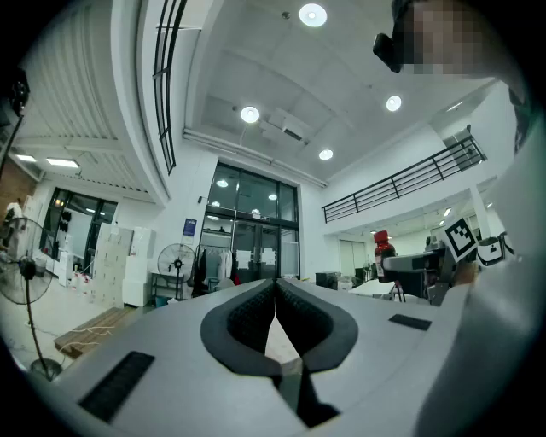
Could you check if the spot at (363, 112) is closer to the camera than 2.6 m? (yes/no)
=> no
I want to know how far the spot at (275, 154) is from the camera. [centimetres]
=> 551.2 cm
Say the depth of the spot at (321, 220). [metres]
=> 6.109 m
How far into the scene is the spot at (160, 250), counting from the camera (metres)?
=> 2.629 m
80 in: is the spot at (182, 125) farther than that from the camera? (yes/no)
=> yes
